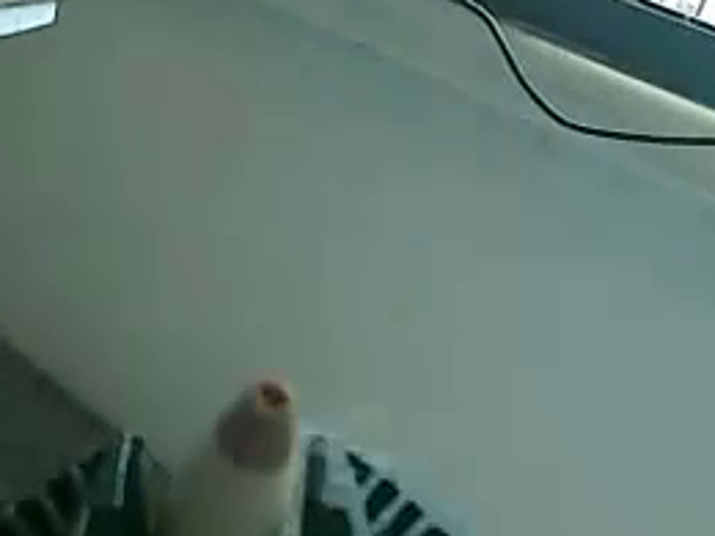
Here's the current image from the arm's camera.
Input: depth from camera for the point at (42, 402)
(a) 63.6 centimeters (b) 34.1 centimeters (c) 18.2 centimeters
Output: a
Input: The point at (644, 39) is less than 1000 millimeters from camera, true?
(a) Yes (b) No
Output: a
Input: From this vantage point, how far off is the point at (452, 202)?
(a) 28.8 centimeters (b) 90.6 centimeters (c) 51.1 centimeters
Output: c
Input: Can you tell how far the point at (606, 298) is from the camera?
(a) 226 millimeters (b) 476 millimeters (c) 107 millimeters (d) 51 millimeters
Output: b
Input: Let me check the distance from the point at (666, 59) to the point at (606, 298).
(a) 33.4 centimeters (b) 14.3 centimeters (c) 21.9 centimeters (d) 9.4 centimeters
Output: d
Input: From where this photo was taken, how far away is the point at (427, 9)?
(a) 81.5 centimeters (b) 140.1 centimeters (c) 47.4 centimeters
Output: c
